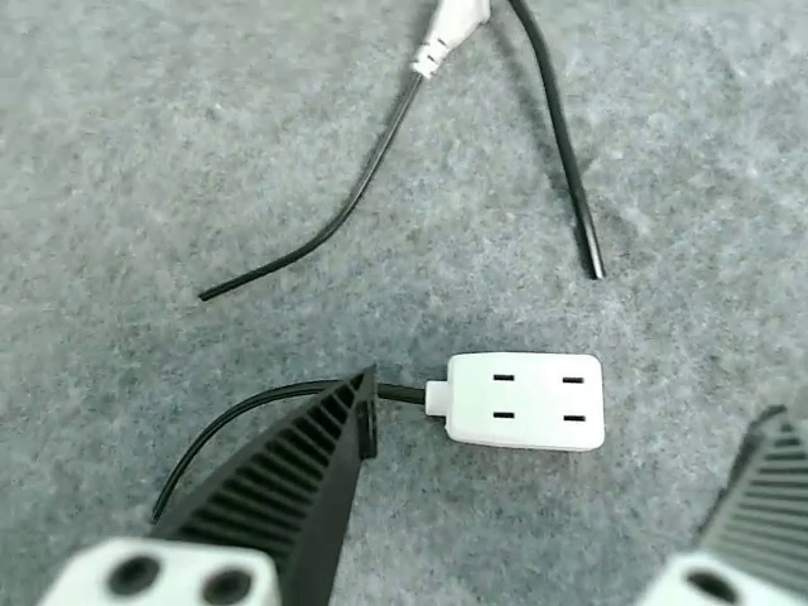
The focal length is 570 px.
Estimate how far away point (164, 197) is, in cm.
24.0
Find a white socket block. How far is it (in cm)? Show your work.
Position in the image: (524, 399)
Edges: (425, 397), (602, 403)
Span in the image = sqrt((602 - 425)^2 + (403 - 397)^2) = 177 px
True span: about 5.7 cm
Distance from the camera = focal length * true span / span in the image = 570 * 5.7 / 177 = 18.4 cm
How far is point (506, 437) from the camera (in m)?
0.180
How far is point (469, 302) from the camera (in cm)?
20.7
